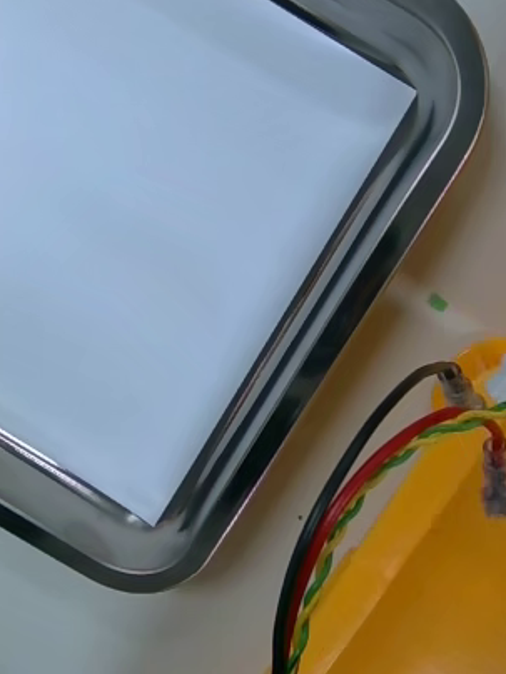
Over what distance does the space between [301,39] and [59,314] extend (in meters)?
0.15

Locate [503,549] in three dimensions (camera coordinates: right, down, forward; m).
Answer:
(0.108, 0.092, 0.273)

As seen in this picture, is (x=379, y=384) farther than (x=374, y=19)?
Yes

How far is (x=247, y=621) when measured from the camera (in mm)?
302

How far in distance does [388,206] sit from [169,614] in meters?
0.21

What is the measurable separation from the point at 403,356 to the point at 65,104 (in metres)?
0.17

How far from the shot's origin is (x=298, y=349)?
0.26m

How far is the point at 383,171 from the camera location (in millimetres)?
249

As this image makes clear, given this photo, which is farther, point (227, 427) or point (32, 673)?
point (32, 673)

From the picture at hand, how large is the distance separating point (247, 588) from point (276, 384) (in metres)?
0.10

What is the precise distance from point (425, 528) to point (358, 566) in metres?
0.03

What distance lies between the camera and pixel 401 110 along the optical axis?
0.809 feet

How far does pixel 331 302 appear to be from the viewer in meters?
0.25

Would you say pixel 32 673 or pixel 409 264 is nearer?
pixel 409 264

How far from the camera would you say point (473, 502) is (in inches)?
10.69

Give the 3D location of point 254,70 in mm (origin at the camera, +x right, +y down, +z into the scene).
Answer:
(1, -99, 253)

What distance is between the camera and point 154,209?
26.9cm

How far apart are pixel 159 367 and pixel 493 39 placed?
180 mm

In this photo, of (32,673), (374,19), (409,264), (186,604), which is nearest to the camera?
(374,19)

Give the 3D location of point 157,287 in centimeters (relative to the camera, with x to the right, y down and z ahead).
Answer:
(-3.9, -2.0, 27.4)

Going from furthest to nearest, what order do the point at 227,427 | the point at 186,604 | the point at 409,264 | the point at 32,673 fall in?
the point at 32,673 > the point at 186,604 > the point at 227,427 > the point at 409,264

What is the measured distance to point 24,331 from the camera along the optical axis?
28.7cm

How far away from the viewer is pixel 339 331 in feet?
0.81
